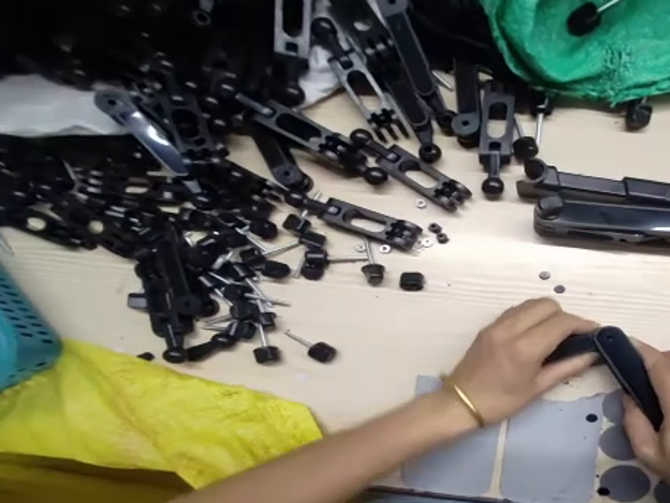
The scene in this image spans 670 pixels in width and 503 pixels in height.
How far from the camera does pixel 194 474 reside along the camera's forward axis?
31.8 cm

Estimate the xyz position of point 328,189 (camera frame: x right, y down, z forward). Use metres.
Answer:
(0.001, -0.055, 0.377)

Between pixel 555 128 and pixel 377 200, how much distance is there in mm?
139

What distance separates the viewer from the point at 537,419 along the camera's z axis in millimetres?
266

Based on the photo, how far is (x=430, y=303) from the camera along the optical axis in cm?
32.5

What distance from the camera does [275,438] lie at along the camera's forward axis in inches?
12.61

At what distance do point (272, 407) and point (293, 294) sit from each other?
108mm

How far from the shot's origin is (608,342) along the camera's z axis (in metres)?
0.240

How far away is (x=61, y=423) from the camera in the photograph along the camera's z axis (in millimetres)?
398

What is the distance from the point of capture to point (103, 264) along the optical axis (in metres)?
0.432

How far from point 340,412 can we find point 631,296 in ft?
0.772

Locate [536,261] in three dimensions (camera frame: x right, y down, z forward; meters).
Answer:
(0.135, 0.003, 0.304)

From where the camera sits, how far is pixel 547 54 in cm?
31.8

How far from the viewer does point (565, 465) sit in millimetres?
250

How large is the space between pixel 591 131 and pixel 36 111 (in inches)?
14.47

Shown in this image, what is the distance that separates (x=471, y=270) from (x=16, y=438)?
385 mm

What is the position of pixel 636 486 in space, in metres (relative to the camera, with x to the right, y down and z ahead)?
(0.192, 0.200, 0.227)
